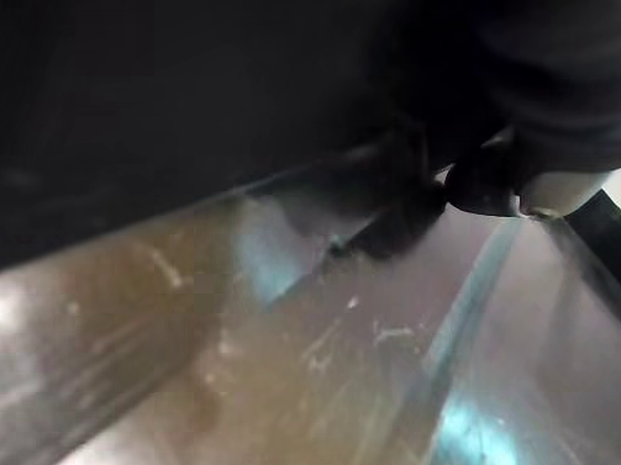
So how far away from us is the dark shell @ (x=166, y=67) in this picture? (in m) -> Close to 0.052 meters.
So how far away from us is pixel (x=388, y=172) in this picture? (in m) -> Close to 0.103 meters.
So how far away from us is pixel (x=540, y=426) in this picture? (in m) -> Close to 0.097 meters.
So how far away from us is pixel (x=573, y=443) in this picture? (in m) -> Close to 0.102 meters.
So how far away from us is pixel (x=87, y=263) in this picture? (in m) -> Close to 0.055 meters.
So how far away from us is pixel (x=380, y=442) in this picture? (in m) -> Close to 0.069 meters.
